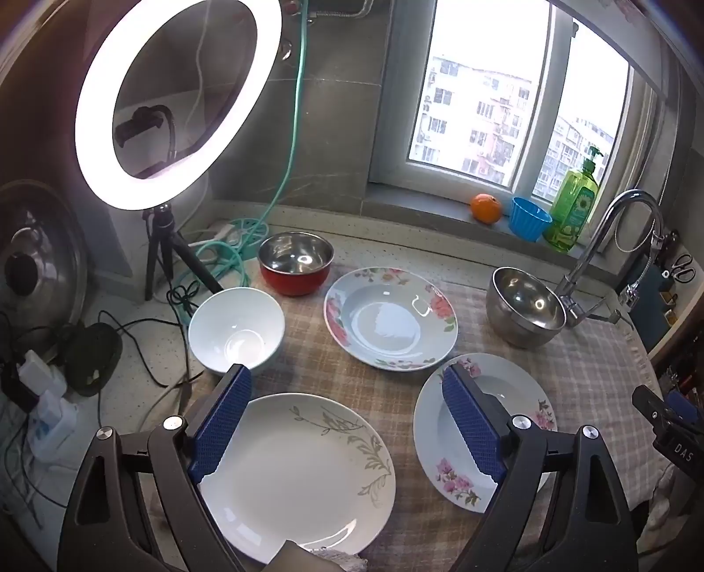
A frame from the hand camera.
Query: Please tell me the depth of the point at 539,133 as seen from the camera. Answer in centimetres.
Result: 44.4
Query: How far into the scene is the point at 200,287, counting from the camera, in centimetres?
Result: 41.3
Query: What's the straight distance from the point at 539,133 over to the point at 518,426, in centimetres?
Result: 69.9
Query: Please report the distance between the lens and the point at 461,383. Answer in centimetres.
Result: 9.4
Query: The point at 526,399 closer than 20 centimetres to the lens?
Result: nope
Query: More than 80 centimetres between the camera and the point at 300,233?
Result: nope
